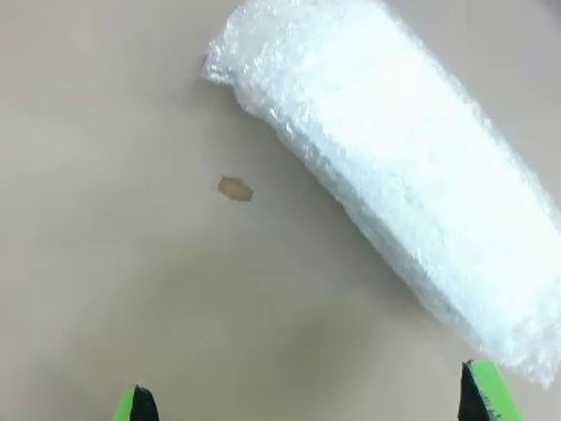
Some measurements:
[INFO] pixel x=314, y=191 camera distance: 25 centimetres.
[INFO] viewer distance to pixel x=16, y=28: 24 centimetres.
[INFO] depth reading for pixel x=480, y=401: 12 centimetres.
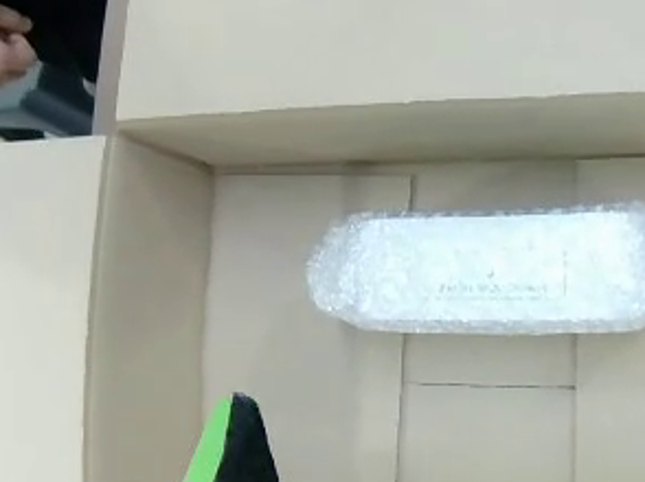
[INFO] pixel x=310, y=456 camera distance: 44 centimetres.
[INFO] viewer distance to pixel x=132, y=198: 41 centimetres.
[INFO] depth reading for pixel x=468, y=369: 41 centimetres.
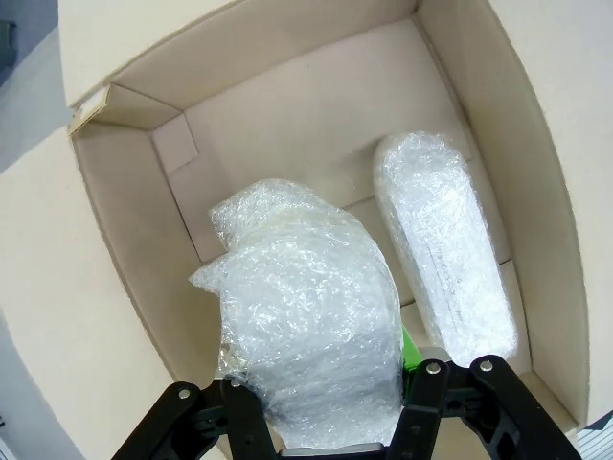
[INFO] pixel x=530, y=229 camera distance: 21 centimetres.
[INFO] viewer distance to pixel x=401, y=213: 19 centimetres.
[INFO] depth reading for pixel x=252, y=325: 10 centimetres.
